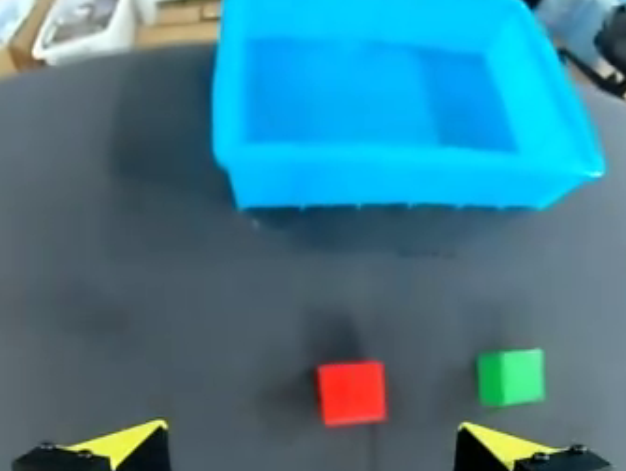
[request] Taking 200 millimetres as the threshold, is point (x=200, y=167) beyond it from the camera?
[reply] Yes.
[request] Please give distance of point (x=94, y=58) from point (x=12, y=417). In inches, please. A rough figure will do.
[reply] Best guess: 11 inches.
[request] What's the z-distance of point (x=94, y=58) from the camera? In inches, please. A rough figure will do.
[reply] Point (x=94, y=58) sits about 11 inches away.
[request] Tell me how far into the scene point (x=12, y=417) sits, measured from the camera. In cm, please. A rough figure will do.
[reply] The camera is 18 centimetres from point (x=12, y=417).
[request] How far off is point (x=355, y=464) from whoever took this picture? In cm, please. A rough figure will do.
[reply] It's about 19 centimetres away.
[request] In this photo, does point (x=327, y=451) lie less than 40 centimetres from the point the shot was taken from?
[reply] Yes.
